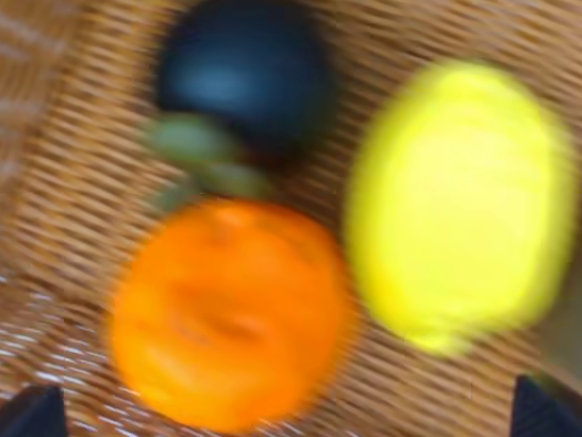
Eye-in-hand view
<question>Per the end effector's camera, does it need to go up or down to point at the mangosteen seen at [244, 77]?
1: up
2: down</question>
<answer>1: up</answer>
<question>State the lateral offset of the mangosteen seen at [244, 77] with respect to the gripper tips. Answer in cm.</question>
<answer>Left by 1.1 centimetres.</answer>
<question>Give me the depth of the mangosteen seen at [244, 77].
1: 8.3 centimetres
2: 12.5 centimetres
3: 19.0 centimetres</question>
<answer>3: 19.0 centimetres</answer>
